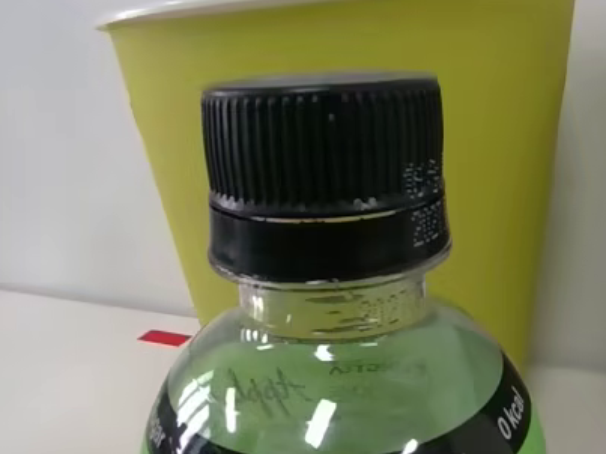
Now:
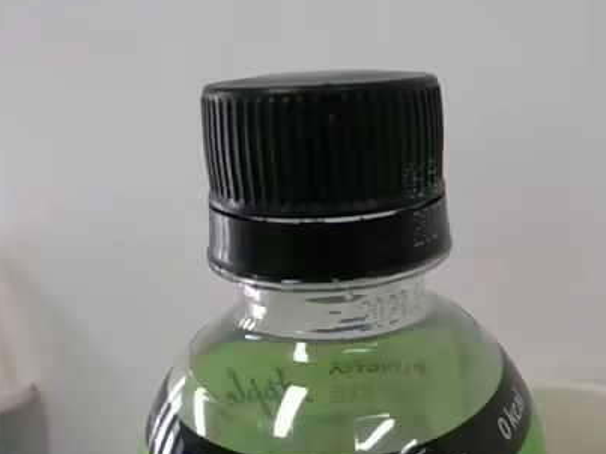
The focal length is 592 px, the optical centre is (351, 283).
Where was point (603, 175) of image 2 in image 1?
out of view
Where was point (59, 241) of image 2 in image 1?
out of view
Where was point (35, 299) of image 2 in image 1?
out of view
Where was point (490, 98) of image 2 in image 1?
out of view
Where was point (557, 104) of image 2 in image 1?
out of view
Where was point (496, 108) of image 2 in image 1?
out of view
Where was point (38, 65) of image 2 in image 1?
out of view
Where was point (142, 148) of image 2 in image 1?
out of view
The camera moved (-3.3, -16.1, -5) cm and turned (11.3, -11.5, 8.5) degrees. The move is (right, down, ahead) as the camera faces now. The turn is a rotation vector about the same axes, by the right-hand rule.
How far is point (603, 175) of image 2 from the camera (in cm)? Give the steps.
In image 1: out of view, so can't triangulate
Depth by eye ≈ 33.7 cm
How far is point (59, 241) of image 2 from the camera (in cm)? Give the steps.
In image 1: out of view, so can't triangulate
Depth by eye ≈ 57.8 cm
